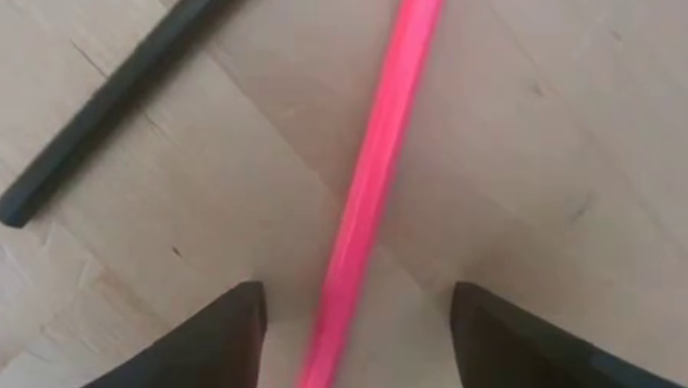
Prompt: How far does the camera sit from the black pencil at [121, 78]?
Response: 0.089 m

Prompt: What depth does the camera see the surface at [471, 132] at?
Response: 0.093 m

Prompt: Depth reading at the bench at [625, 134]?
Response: 0.094 m

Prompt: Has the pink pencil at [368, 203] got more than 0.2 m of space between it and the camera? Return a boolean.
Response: False

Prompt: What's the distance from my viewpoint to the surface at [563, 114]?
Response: 0.093 m

